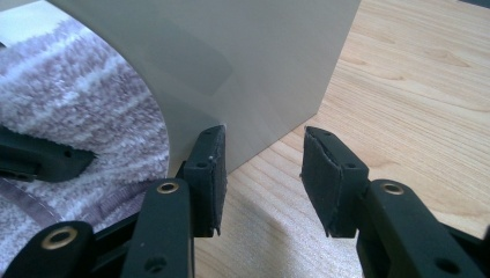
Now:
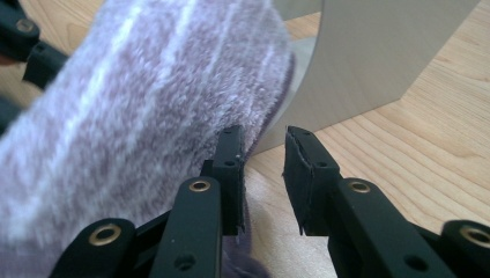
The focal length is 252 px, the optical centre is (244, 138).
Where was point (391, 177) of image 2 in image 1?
[301, 205]
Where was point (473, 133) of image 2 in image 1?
[388, 138]
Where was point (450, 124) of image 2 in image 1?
[365, 132]
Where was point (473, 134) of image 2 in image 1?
[388, 140]
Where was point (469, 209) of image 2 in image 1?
hidden
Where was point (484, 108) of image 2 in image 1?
[399, 108]
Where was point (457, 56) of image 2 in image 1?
[373, 57]
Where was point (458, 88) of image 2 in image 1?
[374, 91]
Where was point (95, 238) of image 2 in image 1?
on the gripper
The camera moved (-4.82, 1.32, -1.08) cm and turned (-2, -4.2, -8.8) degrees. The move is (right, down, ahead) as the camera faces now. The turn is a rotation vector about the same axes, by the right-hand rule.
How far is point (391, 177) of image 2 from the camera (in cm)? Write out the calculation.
Match in image 1: (301, 205)
Lens distortion: small
With the camera's turn undone = (301, 205) rotated by (2, 4.2, 8.8) degrees = (310, 206)
Shift in x = 310 - 391 = -81 px
Pixels from centre = 310 - 244 = 66 px
Depth = (focal length * move right - pixels from centre * move ahead) / shift = (252 * (-4.82) - 66 * (-1.08)) / (-81) = (-1214.64 - (-71.28)) / (-81) = -1143.36 / (-81) = 14.1 cm
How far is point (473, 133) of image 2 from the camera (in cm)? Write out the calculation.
Match in image 1: (388, 138)
Lens distortion: small
With the camera's turn undone = (388, 138) rotated by (2, 4.2, 8.8) degrees = (412, 154)
Shift in x = 412 - 473 = -61 px
Pixels from centre = 412 - 244 = 168 px
Depth = (focal length * move right - pixels from centre * move ahead) / shift = (252 * (-4.82) - 168 * (-1.08)) / (-61) = (-1214.64 - (-181.44)) / (-61) = -1033.2 / (-61) = 16.9 cm
